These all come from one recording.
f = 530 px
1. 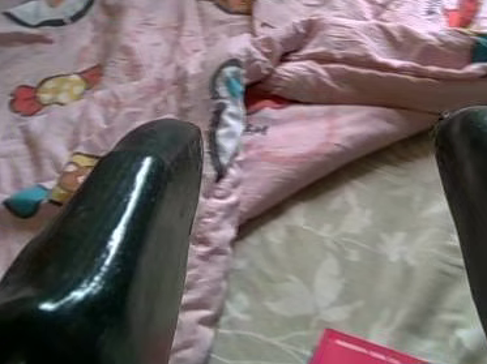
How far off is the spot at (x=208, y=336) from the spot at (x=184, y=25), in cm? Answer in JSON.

{"estimate_cm": 47.4}

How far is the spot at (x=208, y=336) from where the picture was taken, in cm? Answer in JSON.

{"estimate_cm": 40.3}

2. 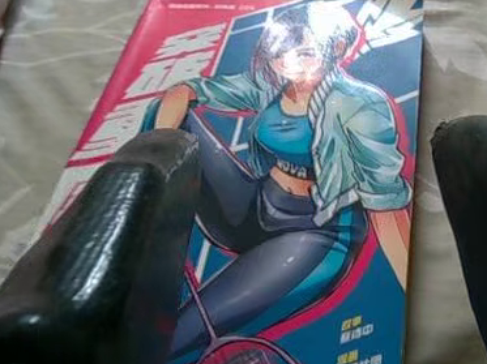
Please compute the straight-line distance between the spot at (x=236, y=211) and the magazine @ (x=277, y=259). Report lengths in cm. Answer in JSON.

{"estimate_cm": 2.6}

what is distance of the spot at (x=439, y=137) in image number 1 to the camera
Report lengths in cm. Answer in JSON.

{"estimate_cm": 9.9}

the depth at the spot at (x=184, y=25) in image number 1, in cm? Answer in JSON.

{"estimate_cm": 73.2}

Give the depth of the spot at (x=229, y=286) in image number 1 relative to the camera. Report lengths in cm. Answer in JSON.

{"estimate_cm": 44.9}

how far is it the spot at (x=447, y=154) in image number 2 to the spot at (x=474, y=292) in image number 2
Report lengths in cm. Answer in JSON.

{"estimate_cm": 2.6}

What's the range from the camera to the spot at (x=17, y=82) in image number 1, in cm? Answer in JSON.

{"estimate_cm": 68.1}

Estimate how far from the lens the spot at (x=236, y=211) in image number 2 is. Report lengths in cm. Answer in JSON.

{"estimate_cm": 20.5}

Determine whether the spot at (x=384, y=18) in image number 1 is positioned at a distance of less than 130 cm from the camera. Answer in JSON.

{"estimate": true}

